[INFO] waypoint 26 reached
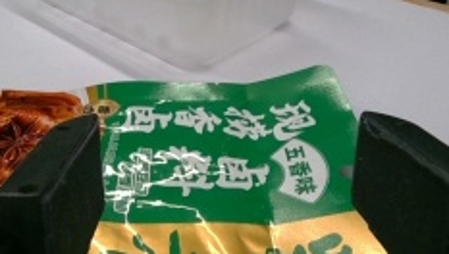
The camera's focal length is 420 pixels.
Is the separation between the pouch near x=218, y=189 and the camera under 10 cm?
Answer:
no
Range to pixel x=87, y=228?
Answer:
About 8.5 cm from the camera.
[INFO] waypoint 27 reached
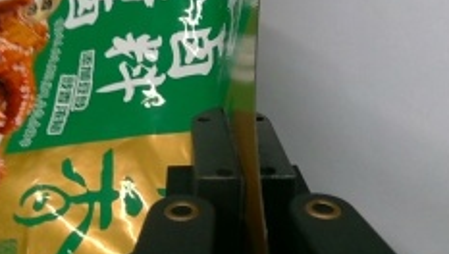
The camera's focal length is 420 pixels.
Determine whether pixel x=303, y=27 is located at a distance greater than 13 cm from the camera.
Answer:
yes
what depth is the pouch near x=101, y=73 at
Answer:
The pouch near x=101, y=73 sits about 15.6 cm away.
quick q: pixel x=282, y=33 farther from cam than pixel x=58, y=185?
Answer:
yes
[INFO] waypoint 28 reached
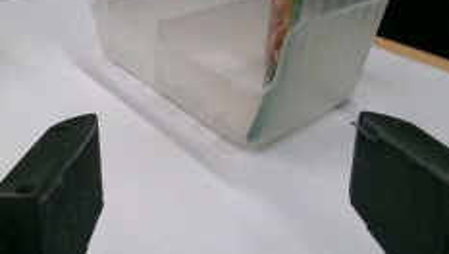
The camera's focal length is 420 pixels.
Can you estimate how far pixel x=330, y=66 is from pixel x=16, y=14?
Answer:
38.4 cm or so.
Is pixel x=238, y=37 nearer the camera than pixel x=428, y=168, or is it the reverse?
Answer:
Closer: pixel x=428, y=168
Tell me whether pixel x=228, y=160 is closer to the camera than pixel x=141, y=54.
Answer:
yes
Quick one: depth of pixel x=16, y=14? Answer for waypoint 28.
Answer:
I'd estimate 47.7 cm.
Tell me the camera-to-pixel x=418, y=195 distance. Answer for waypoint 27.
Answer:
That's 14.4 cm.
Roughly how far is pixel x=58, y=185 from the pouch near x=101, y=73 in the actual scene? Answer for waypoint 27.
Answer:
Roughly 4.7 cm.
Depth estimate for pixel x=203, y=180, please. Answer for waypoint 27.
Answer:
It's 7.6 cm away.
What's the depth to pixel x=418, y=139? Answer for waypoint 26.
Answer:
I'd say 8.7 cm.
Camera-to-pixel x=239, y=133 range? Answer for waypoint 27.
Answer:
I'd say 8.6 cm.
